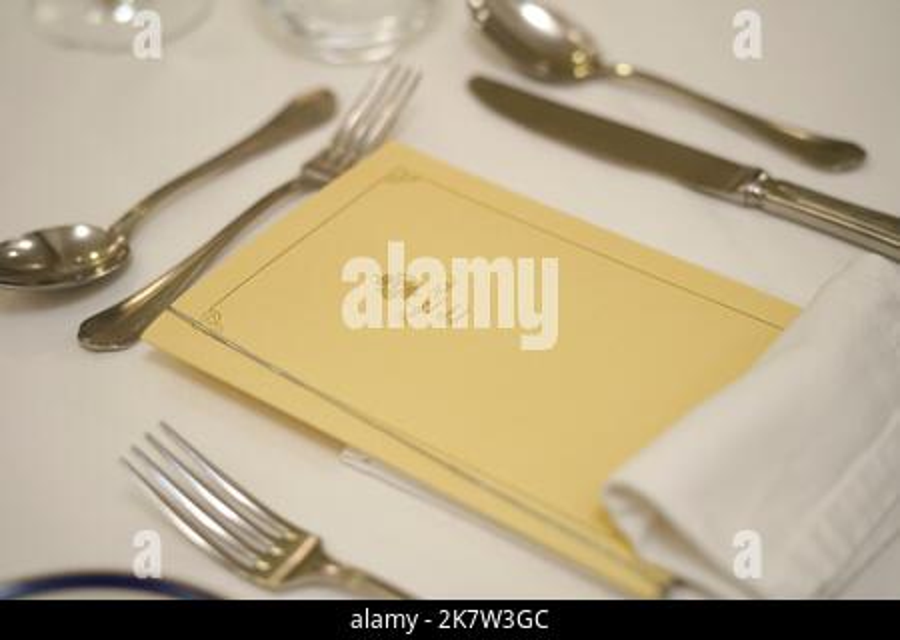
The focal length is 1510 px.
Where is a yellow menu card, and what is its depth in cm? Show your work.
Location: (465, 367)
Endpoints: (201, 283), (705, 397)
Size in pixels = √((705 − 201)² + (397 − 283)²) = 517 px
Real size ≈ 16.8 cm
Depth = focal length × real size ÷ size in pixels = 1510 × 16.8 ÷ 517 = 49.1 cm
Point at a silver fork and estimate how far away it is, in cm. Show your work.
Location: (311, 177)
Endpoints: (91, 349), (419, 77)
Size in pixels = √((419 − 91)² + (349 − 77)²) = 426 px
Real size ≈ 16.3 cm
Depth = focal length × real size ÷ size in pixels = 1510 × 16.3 ÷ 426 = 57.8 cm
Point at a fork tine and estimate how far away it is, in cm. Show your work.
Location: (233, 487)
Endpoints: (161, 427), (293, 537)
Size in pixels = √((293 − 161)² + (537 − 427)²) = 172 px
Real size ≈ 5.2 cm
Depth = focal length × real size ÷ size in pixels = 1510 × 5.2 ÷ 172 = 45.7 cm
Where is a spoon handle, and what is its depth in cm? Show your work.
Location: (761, 127)
Endpoints: (613, 67), (859, 165)
Size in pixels = √((859 − 613)² + (165 − 67)²) = 265 px
Real size ≈ 10.1 cm
Depth = focal length × real size ÷ size in pixels = 1510 × 10.1 ÷ 265 = 57.6 cm
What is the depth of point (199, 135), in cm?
60.1
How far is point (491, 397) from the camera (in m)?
0.48
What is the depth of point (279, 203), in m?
0.57
